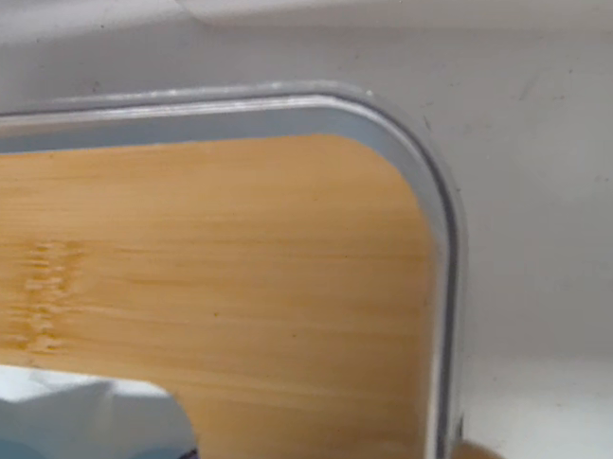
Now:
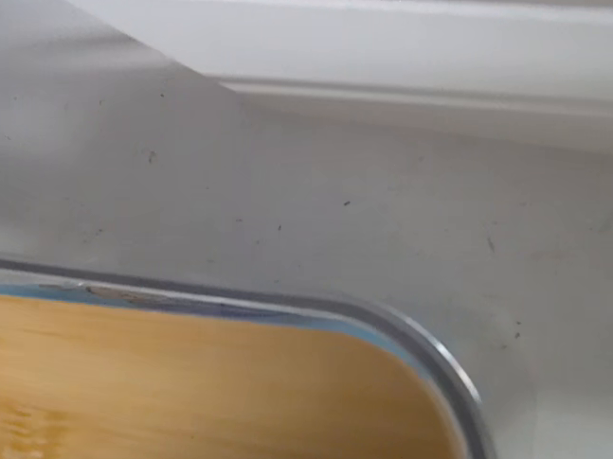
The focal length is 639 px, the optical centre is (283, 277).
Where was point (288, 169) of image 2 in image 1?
[234, 82]
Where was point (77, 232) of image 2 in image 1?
hidden
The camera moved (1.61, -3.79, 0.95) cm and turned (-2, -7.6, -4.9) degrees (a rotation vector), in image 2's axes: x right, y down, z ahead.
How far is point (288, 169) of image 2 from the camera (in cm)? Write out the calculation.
In image 1: (234, 82)
Lens distortion: small, but non-square pixels can throw off triangulation
Depth ≈ 20.9 cm
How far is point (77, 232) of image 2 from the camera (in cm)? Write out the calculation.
In image 1: hidden, so can't triangulate
Depth ≈ 24.5 cm
